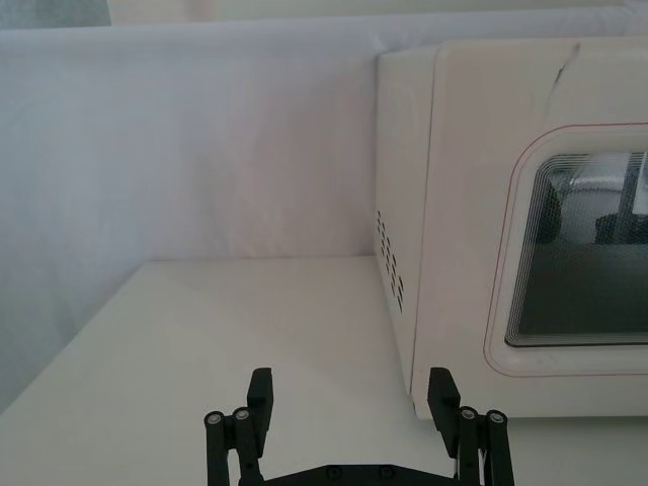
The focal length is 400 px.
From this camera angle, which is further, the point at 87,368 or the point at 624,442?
the point at 87,368

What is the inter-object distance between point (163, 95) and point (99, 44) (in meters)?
0.086

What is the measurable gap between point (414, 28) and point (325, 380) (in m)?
0.384

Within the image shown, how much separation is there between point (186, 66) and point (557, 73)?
1.323 ft

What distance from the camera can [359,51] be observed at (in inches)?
17.76

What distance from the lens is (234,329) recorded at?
41.8cm

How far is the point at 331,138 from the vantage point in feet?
1.615

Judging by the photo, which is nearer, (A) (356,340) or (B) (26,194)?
(A) (356,340)

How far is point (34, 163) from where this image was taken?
0.505 meters

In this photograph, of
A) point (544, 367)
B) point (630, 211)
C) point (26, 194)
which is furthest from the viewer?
point (26, 194)

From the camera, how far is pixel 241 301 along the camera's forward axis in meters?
0.464

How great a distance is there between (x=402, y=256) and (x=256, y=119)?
0.277m

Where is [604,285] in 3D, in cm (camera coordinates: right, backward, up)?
(17.2, -24.6, -2.6)

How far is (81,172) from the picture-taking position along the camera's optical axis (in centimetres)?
51.0

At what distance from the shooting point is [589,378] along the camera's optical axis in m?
0.262

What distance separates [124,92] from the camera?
1.548 feet

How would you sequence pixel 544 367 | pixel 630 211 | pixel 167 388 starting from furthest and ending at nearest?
1. pixel 167 388
2. pixel 544 367
3. pixel 630 211

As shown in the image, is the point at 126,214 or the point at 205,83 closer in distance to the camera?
the point at 205,83

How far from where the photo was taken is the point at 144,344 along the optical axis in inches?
15.66

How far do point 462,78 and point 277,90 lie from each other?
0.321 m

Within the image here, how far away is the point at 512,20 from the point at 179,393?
512mm

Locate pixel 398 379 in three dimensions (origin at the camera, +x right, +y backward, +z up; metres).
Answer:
(0.063, -0.355, -0.121)

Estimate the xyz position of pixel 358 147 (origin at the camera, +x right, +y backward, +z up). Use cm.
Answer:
(3.9, -49.6, 11.8)
